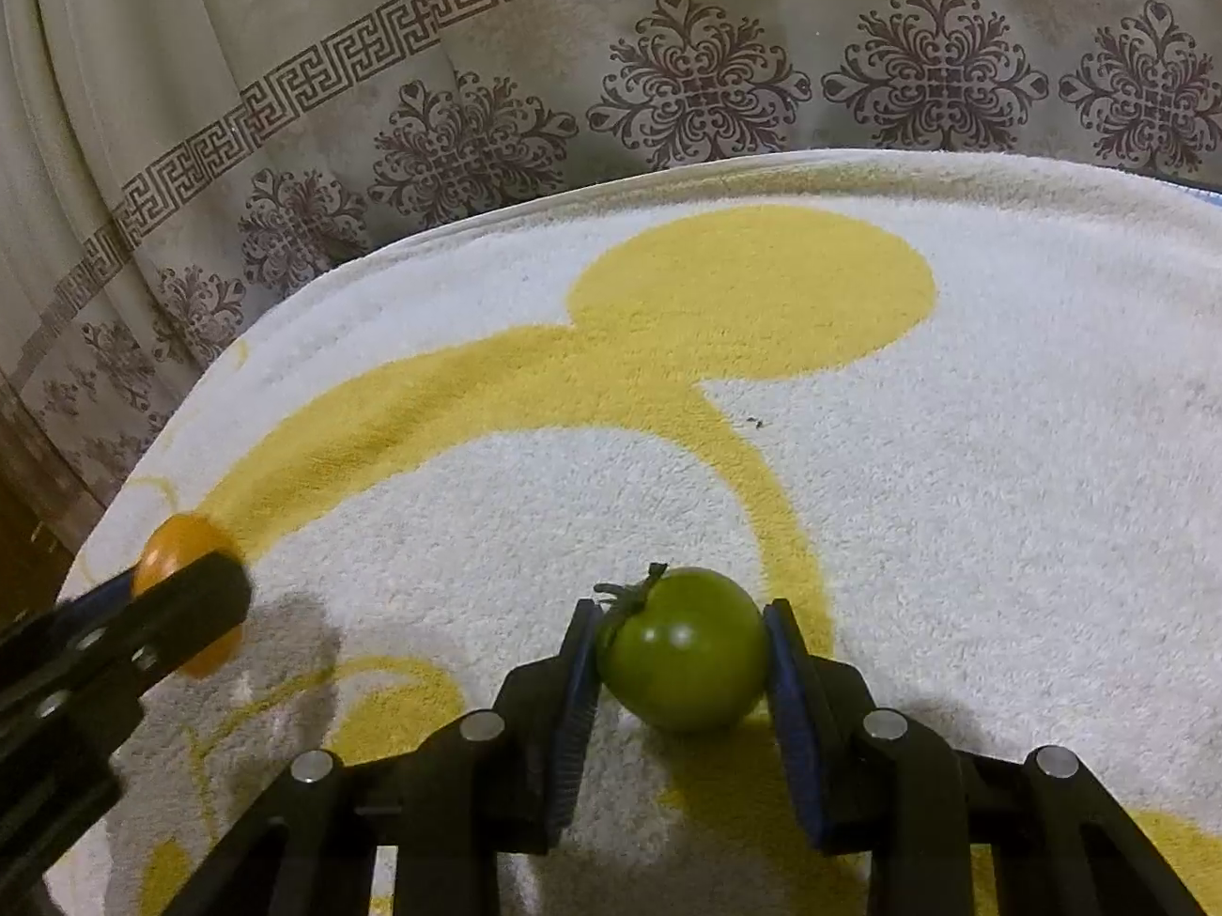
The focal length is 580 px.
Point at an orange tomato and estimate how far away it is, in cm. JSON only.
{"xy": [186, 534], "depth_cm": 10.6}
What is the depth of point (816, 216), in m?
0.247
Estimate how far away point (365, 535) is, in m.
0.177
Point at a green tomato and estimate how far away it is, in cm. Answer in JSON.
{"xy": [682, 644], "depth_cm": 10.1}
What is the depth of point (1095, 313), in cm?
15.8
